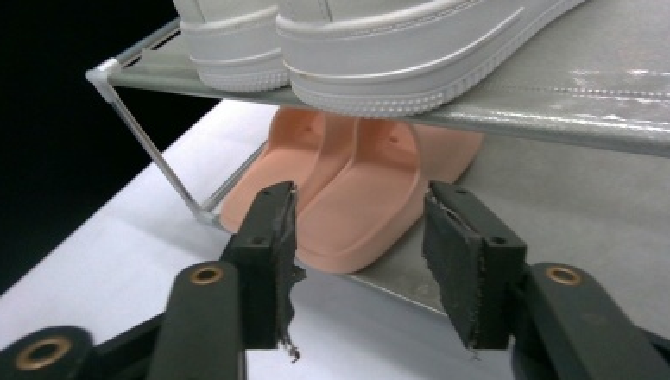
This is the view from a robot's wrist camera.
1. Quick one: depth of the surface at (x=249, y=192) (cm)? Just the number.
38.7
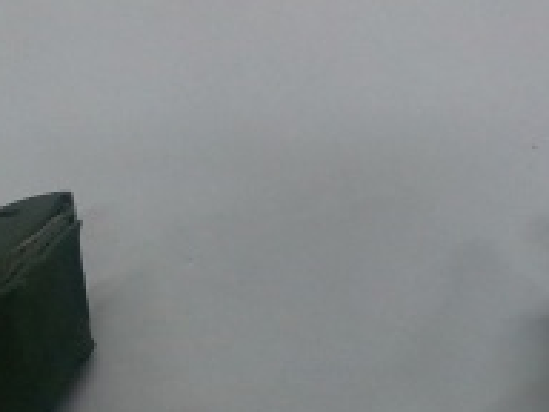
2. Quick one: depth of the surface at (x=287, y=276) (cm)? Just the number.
11.3
